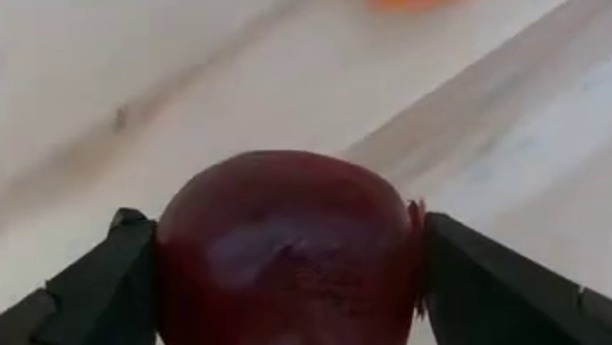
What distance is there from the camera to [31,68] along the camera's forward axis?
0.15 meters

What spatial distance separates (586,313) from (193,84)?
121 millimetres

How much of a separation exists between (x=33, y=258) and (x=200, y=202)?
0.320 feet

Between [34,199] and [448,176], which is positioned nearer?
[34,199]

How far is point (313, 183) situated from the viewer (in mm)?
99

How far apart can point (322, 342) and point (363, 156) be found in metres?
0.10

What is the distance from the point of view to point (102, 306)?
68 millimetres

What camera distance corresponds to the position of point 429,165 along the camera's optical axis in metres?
0.19

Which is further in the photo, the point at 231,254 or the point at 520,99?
the point at 520,99

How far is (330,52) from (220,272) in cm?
9.8

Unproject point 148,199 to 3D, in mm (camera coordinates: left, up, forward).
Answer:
(48, -8, 171)

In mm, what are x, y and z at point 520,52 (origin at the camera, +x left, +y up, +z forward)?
(-65, 37, 184)

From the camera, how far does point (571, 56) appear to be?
0.19 metres

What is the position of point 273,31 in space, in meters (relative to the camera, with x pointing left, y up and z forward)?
(0.010, 0.041, 0.167)

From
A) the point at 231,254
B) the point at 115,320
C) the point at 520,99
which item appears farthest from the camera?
the point at 520,99

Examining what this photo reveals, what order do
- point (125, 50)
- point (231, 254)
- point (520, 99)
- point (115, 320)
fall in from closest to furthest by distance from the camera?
1. point (115, 320)
2. point (231, 254)
3. point (125, 50)
4. point (520, 99)

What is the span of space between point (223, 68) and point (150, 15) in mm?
26

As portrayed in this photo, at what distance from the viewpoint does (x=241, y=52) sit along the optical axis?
0.17 meters

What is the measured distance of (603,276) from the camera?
21.0 centimetres

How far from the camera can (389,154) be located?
18.3 cm

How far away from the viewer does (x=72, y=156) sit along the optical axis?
0.16 m

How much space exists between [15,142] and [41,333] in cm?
11.5

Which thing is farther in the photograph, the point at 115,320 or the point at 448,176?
the point at 448,176
